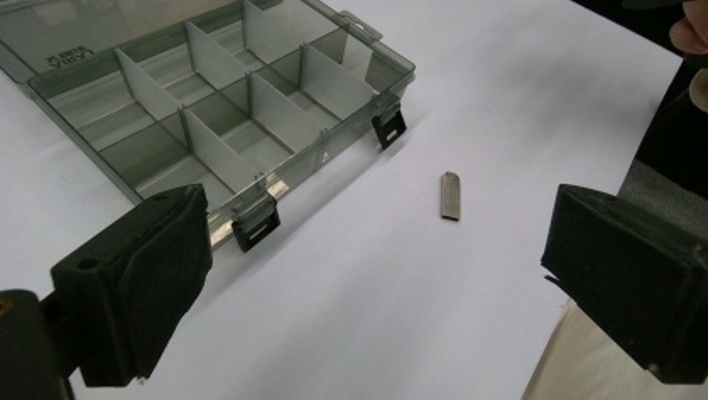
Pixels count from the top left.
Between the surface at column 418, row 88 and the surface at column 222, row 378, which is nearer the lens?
That's the surface at column 222, row 378.
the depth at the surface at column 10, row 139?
The surface at column 10, row 139 sits about 21.8 centimetres away.
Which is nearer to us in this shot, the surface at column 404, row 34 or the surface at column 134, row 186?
I'd say the surface at column 134, row 186.
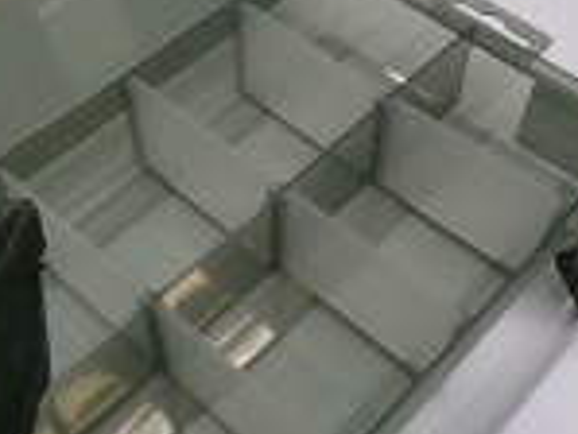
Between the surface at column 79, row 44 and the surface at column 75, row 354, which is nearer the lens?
That's the surface at column 75, row 354.
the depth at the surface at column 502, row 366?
The surface at column 502, row 366 sits about 24.9 centimetres away.
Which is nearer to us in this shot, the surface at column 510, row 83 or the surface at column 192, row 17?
I'd say the surface at column 510, row 83.
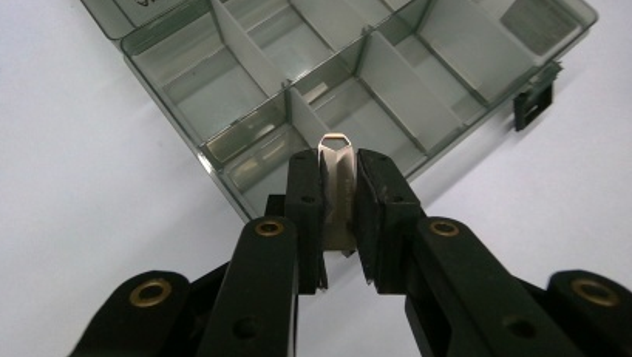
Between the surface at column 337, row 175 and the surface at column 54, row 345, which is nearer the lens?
That's the surface at column 337, row 175.
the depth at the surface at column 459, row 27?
The surface at column 459, row 27 sits about 17.5 centimetres away.
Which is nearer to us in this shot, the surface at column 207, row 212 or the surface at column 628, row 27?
I'd say the surface at column 207, row 212.
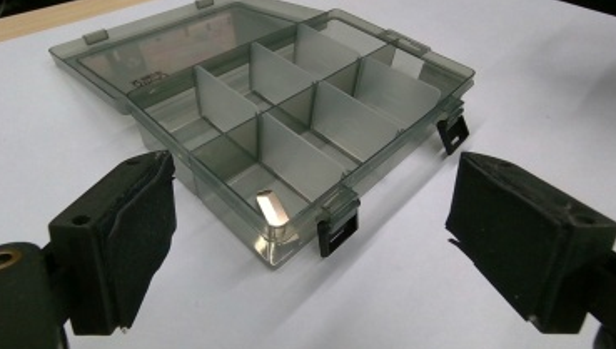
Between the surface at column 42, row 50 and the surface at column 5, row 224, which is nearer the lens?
That's the surface at column 5, row 224.
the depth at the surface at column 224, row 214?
The surface at column 224, row 214 sits about 19.3 centimetres away.
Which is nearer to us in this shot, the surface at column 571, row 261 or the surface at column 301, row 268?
I'd say the surface at column 571, row 261.
